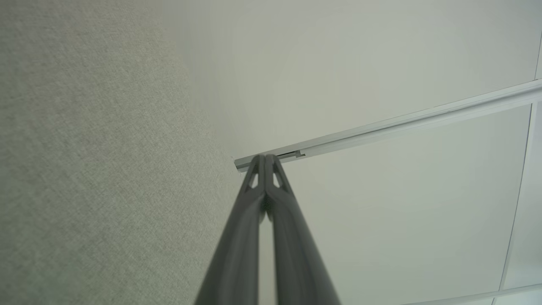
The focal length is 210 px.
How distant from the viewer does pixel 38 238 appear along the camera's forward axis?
0.393 feet

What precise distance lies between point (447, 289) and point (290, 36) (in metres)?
1.24

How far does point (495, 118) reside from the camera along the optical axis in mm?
630

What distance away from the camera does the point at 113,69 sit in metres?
0.20

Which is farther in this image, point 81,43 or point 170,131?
point 170,131

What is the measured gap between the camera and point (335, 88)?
2.146ft

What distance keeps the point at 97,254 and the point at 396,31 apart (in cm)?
76.3

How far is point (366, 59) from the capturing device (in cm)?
61.1

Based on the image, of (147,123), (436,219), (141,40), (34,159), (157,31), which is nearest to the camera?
(34,159)

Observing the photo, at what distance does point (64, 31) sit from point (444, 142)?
3.030 ft

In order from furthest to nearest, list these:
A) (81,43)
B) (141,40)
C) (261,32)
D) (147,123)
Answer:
(261,32) → (141,40) → (147,123) → (81,43)

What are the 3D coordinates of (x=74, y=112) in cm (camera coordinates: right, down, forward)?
(-15.2, -2.6, 15.7)

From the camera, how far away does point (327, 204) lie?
84.2cm

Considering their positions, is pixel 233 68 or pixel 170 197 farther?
pixel 233 68

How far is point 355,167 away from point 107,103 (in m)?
0.75

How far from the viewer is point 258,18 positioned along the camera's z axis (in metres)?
0.60

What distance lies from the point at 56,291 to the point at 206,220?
0.16 metres

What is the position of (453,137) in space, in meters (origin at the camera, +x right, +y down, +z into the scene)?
(0.611, -0.030, 0.676)

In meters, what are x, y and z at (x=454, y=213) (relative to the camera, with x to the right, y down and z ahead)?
(0.692, 0.251, 0.757)

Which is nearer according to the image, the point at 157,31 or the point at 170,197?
the point at 170,197

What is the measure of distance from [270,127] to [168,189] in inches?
20.92

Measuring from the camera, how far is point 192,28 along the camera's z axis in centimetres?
62.9

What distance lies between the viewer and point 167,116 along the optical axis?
0.846 ft
